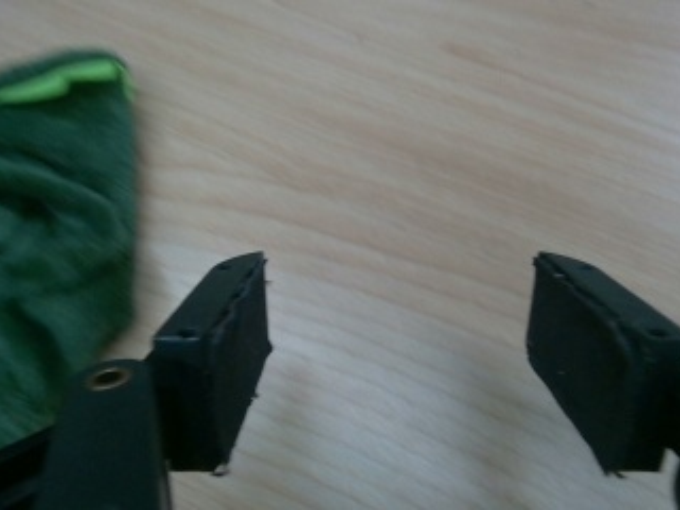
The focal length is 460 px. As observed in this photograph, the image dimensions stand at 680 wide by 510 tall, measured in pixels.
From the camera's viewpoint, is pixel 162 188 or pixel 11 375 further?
pixel 162 188

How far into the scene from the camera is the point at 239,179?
0.16 m

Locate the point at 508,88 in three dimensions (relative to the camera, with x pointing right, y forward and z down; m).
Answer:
(0.066, 0.177, -0.065)

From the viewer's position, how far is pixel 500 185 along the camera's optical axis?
152mm

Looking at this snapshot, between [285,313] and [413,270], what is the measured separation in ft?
0.13

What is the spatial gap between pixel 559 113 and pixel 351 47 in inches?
3.47

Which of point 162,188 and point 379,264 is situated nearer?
point 379,264

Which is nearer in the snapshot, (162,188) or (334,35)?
(162,188)

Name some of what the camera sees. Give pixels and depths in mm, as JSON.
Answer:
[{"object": "hood", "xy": [20, 236], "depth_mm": 140}]

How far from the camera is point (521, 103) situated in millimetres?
172

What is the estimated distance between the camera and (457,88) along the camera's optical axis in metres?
0.18

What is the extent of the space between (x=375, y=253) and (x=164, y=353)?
0.271 ft

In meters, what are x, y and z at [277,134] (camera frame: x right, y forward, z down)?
(-0.022, 0.168, -0.044)

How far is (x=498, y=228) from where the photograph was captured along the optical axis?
0.14 m

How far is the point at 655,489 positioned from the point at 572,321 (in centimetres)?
4.7

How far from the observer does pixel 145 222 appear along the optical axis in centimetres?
15.1

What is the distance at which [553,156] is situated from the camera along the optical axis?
0.16 m

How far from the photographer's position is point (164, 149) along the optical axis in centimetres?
16.7
